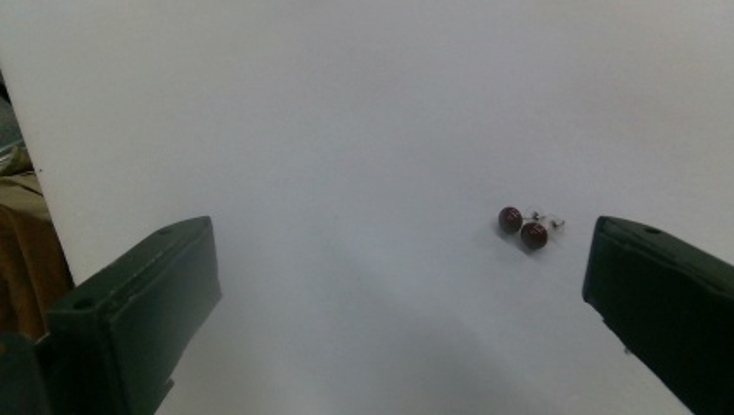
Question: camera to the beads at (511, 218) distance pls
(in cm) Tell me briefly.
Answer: Looks like 16.1 centimeters.

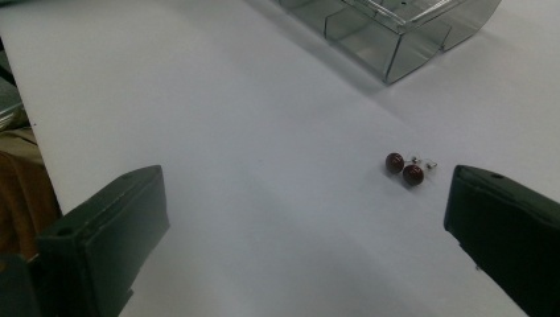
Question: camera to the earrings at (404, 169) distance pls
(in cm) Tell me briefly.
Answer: Looks like 16.1 centimeters.

